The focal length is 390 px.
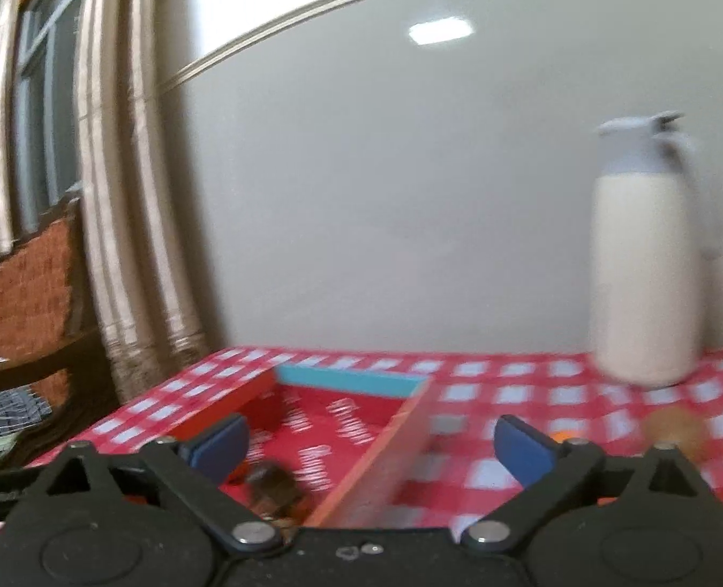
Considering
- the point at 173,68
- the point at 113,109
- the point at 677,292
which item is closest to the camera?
the point at 677,292

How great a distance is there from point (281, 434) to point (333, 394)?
0.06 m

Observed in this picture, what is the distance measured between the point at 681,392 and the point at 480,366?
0.760 ft

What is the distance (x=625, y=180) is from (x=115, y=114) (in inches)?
30.63

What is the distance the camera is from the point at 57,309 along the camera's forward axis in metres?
0.72

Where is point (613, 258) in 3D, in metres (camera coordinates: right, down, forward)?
(0.233, -0.037, 0.317)

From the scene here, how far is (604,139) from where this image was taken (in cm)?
30.8

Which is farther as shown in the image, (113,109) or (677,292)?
(113,109)

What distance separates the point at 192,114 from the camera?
2.124ft

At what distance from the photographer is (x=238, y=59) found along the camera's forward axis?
0.58 m

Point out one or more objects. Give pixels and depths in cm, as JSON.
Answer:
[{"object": "white jug", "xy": [646, 277], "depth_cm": 29.1}, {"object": "checkered tablecloth", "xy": [481, 480], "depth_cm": 25.4}]

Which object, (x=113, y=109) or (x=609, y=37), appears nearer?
(x=609, y=37)

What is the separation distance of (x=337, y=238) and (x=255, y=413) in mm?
302

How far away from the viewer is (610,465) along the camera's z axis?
72mm

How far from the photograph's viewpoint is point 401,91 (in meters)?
0.48

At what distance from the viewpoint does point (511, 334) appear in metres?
0.49

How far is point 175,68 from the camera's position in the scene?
0.66 meters

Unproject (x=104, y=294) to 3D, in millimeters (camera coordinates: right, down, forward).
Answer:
(-475, -8, 628)
